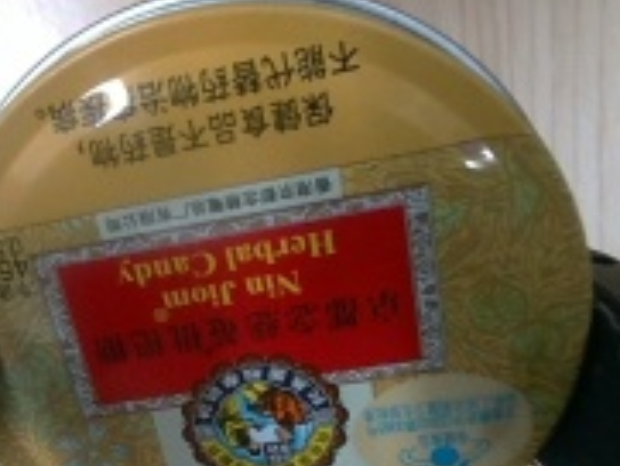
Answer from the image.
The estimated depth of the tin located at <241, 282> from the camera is 7.7 cm.
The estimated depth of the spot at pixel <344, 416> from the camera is 8.3 cm.
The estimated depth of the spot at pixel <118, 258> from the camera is 7.5 cm.
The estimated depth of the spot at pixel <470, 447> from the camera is 8.6 cm.
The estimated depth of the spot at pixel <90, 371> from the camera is 7.8 cm.
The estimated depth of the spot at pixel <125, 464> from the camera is 8.2 cm.
